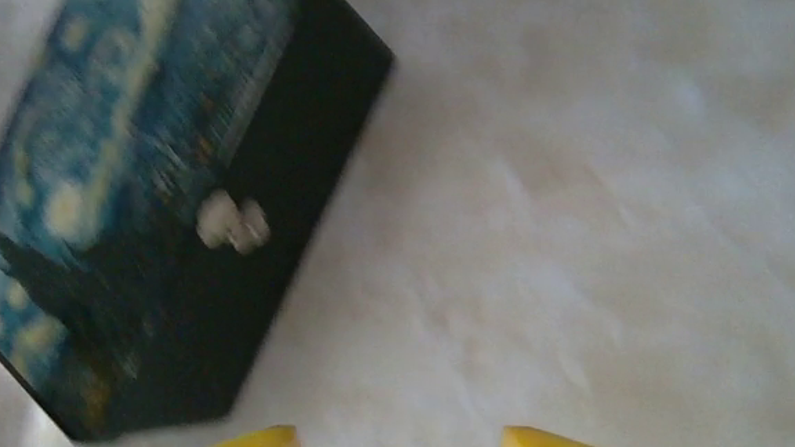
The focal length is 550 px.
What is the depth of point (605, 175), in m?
0.24
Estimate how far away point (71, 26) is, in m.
0.30
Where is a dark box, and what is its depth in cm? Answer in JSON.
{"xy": [207, 80], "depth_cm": 24.3}
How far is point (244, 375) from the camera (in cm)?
30.6
